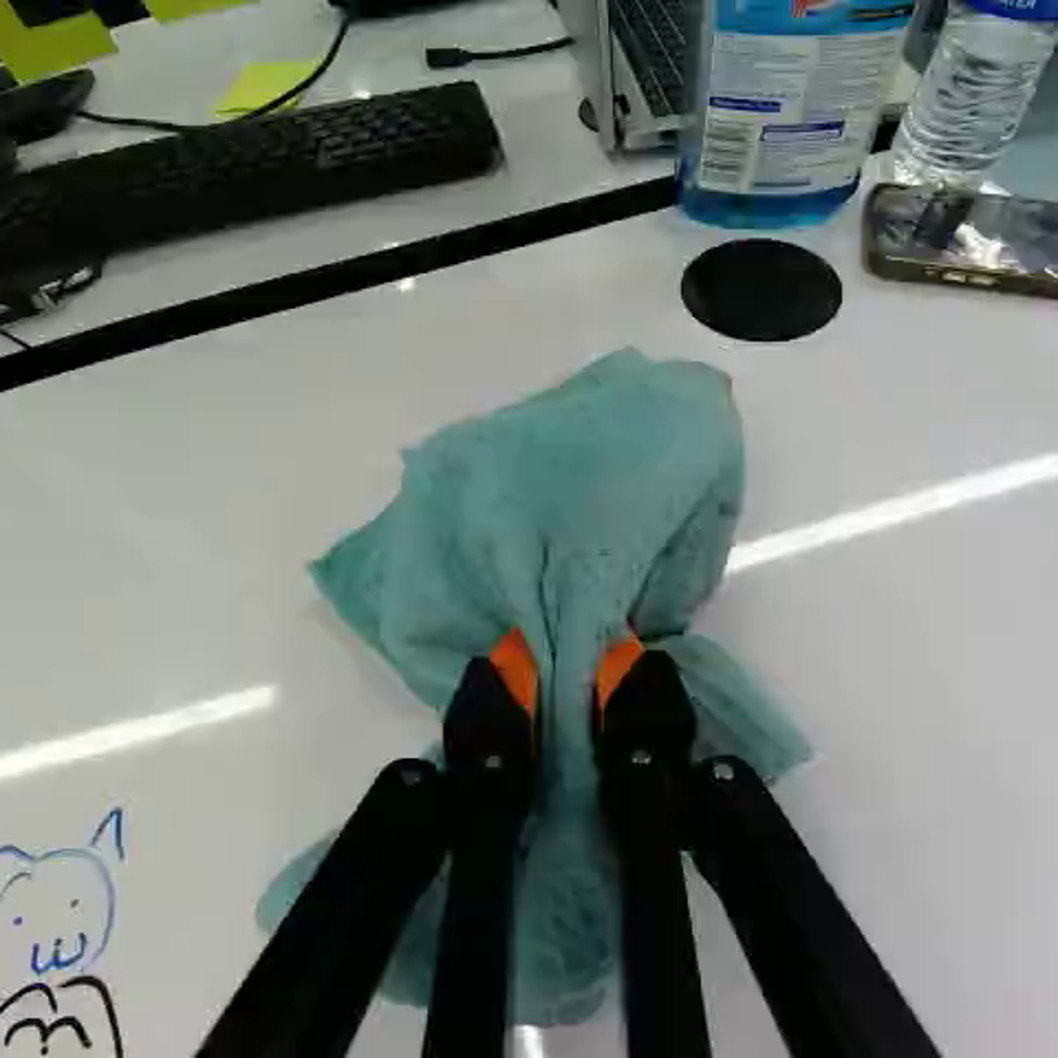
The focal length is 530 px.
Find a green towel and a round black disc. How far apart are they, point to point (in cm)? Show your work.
Green towel: pixel (565, 516), depth ~ 16.1 cm
Round black disc: pixel (750, 287), depth ~ 30.5 cm
Difference in the image plane ~ 17.8 cm
Depth difference = 30.5 - 16.1 = 14.4 cm
Distance = sqrt(difference in the image plane**2 + depth difference**2) = sqrt(17.8**2 + 14.4**2) = 22.9 cm
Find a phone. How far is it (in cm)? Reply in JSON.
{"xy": [1006, 243], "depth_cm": 29.2}
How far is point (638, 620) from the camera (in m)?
0.180
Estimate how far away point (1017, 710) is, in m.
0.191
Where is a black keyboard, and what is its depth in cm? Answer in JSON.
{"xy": [80, 210], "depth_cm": 34.4}
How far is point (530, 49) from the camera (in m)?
0.457
